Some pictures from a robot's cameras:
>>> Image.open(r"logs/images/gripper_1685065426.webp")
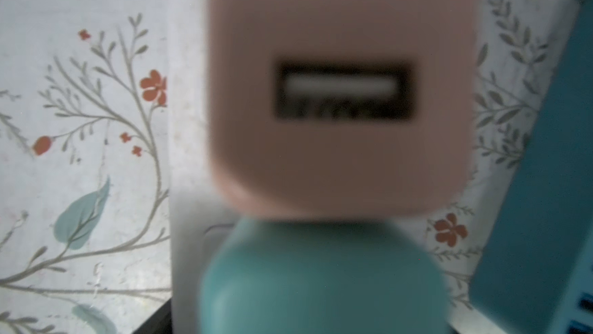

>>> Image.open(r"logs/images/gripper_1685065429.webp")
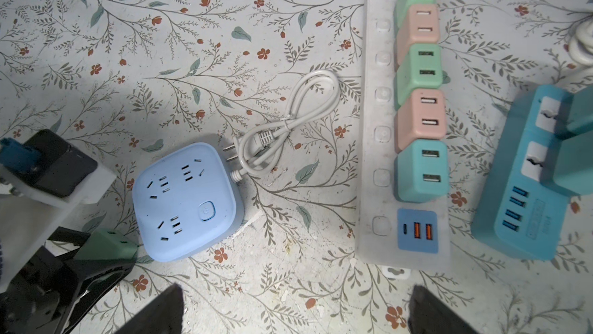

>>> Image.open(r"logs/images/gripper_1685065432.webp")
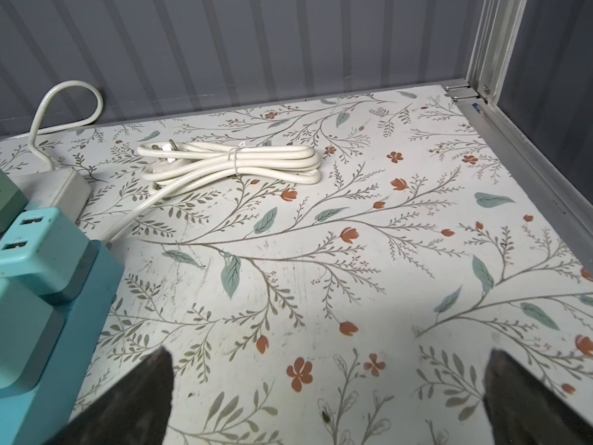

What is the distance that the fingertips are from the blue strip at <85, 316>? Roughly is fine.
The gap between the jaw tips and the blue strip at <85, 316> is about 0.20m.
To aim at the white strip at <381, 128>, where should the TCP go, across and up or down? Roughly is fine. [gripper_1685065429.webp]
For the TCP to aim directly at the white strip at <381, 128>, the required in-plane correction is 0.09m right and 0.02m up.
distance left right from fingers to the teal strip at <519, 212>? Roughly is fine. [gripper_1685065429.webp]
The left-right offset of the teal strip at <519, 212> with respect to the end effector is 0.20m right.
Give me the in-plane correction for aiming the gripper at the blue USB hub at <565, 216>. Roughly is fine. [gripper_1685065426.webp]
Pointing the fingers straight at the blue USB hub at <565, 216> calls for a shift of 0.10m right and 0.04m up.
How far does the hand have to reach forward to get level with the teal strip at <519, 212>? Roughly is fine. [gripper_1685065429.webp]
Ignoring sideways offset, the teal strip at <519, 212> is ahead of the fingertips along the tool axis by 0.10m.
